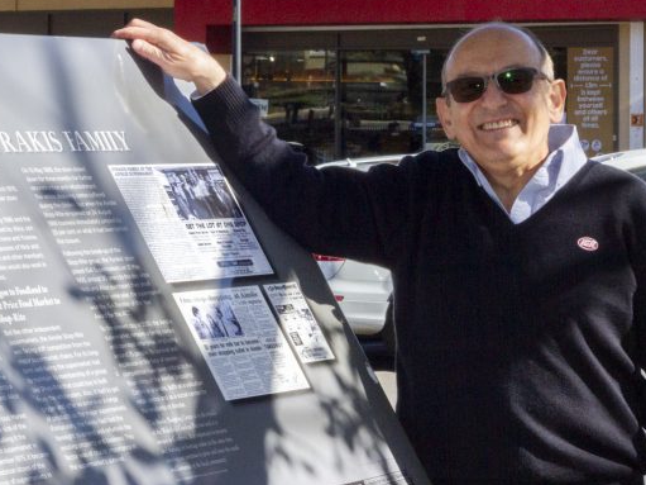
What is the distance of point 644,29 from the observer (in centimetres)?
1991

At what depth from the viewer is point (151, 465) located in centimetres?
263

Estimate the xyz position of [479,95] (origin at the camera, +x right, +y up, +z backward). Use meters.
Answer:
(0.32, 0.30, -3.13)

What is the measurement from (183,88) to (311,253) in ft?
1.46

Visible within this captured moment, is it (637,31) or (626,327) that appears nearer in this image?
(626,327)

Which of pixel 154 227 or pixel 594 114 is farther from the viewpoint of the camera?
pixel 594 114

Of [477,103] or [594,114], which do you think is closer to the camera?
[477,103]

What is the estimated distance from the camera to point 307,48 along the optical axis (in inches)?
856

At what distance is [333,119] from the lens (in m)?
21.8

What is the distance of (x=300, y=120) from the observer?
22.1m

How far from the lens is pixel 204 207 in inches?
120

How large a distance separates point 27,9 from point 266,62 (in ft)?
13.9

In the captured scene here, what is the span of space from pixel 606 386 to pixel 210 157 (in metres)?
0.93

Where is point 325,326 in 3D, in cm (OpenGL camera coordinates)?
(1, -17, -315)

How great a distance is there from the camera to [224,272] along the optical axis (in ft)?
9.85

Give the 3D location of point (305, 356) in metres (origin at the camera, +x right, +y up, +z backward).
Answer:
(-0.04, -0.23, -3.04)

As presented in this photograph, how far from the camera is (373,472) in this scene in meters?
3.04

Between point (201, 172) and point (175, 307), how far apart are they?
37 cm

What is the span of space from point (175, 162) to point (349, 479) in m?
0.72

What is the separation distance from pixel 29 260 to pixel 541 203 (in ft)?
3.52

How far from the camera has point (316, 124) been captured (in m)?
22.0
